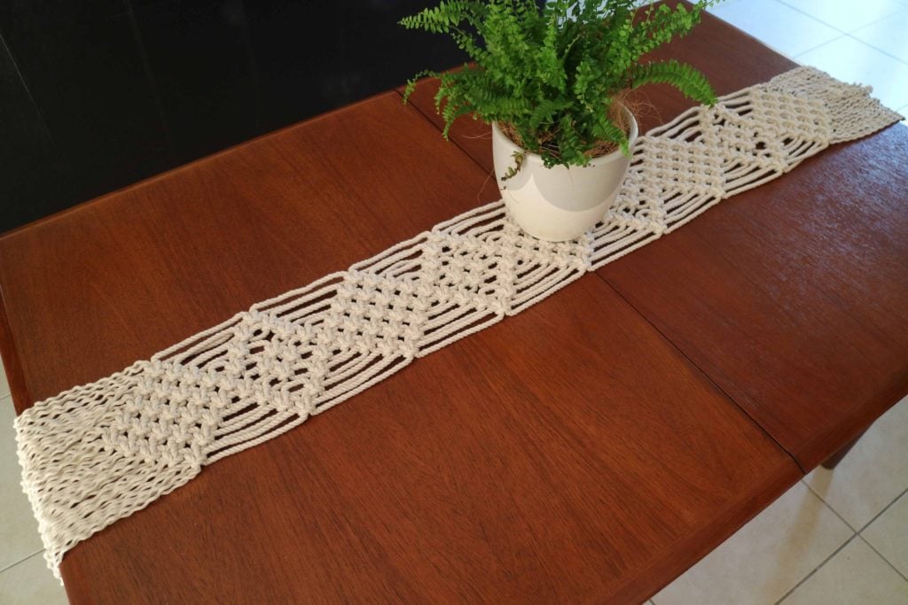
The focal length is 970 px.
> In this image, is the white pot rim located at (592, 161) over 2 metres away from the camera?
No
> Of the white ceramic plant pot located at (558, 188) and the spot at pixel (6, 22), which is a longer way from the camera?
I think the spot at pixel (6, 22).
